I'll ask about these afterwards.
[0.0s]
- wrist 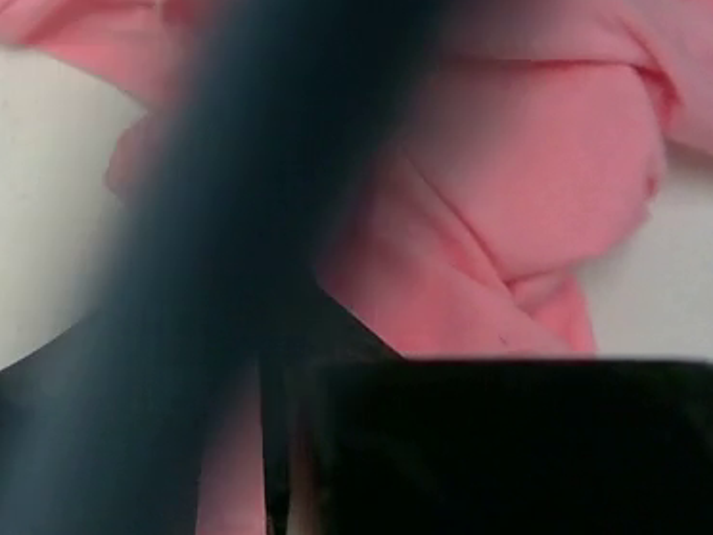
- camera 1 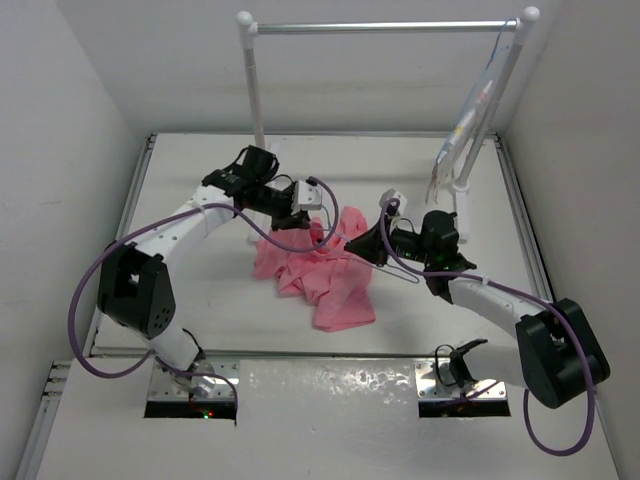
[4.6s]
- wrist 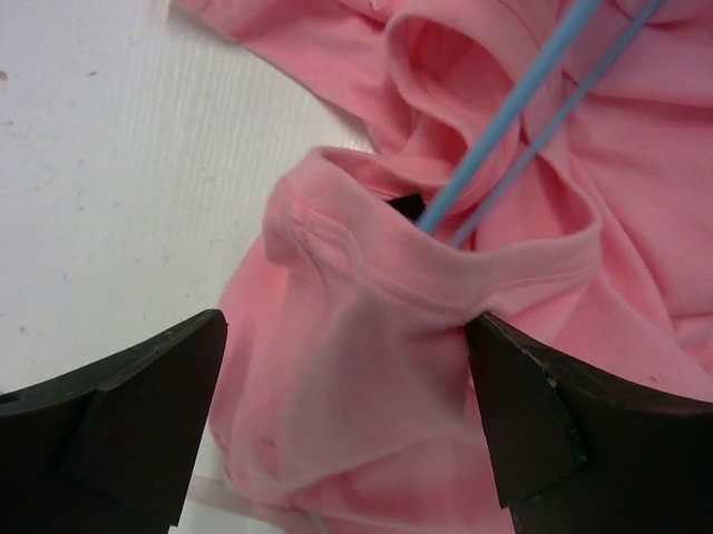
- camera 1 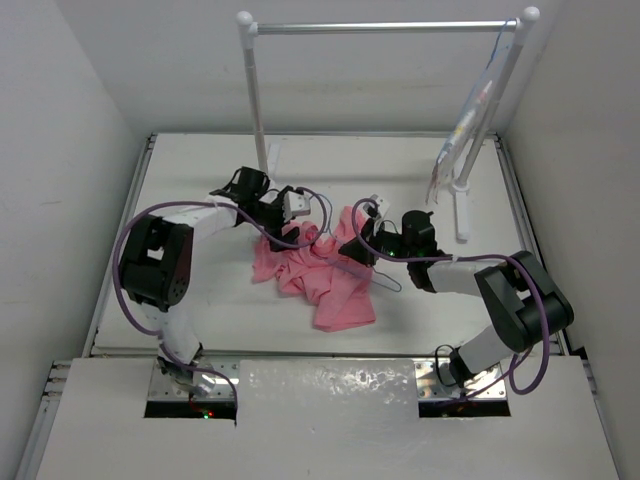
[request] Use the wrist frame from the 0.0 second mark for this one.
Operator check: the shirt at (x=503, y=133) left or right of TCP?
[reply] right
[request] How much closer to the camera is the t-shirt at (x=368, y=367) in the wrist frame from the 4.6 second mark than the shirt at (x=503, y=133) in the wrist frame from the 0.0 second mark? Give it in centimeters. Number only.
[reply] 12.9
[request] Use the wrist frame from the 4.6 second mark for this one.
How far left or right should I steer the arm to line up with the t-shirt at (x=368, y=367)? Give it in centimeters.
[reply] right 0.8
